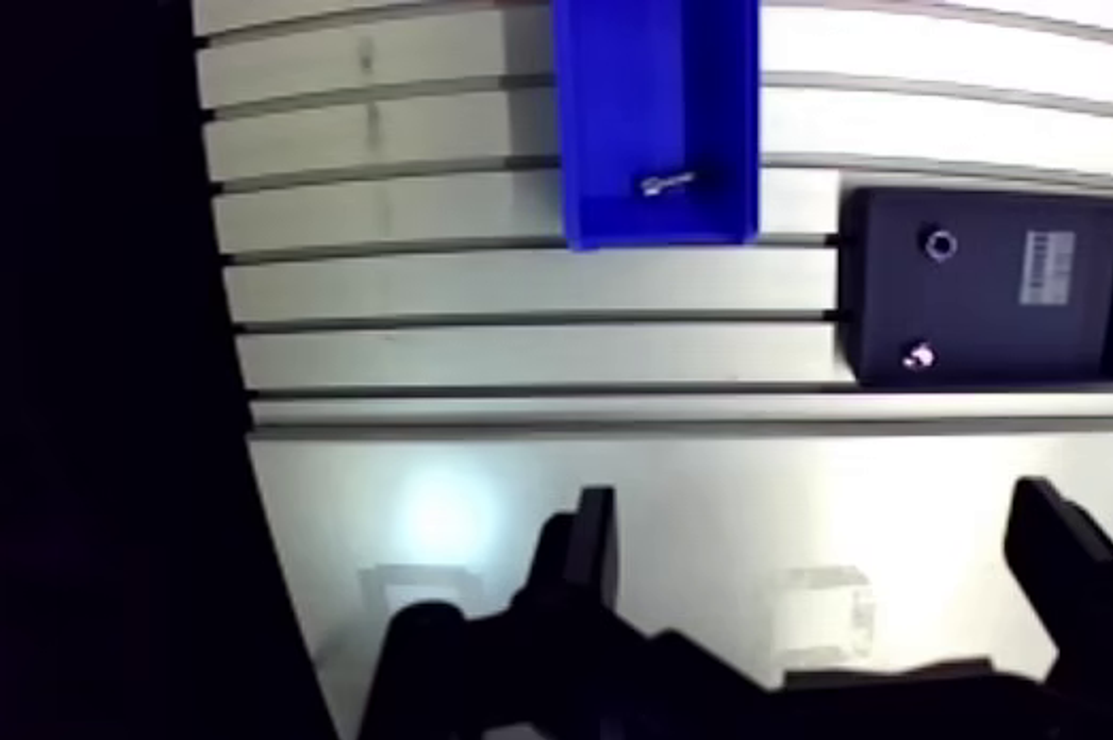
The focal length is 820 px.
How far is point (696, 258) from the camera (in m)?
0.499
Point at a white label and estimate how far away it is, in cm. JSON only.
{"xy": [1048, 266], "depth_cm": 49.5}
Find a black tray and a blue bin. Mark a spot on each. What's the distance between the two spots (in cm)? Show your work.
Black tray: at (1092, 320), depth ~ 51.1 cm
Blue bin: at (645, 109), depth ~ 45.6 cm
Gap across the image ~ 32.7 cm
Depth gap = 51.1 - 45.6 = 5.5 cm
Straight-line distance = sqrt(gap across the image**2 + depth gap**2) = sqrt(32.7**2 + 5.5**2) = 33.2 cm
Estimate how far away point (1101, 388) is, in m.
0.519
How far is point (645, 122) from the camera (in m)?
0.459
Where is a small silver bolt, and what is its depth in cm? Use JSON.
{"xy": [669, 183], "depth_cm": 46.7}
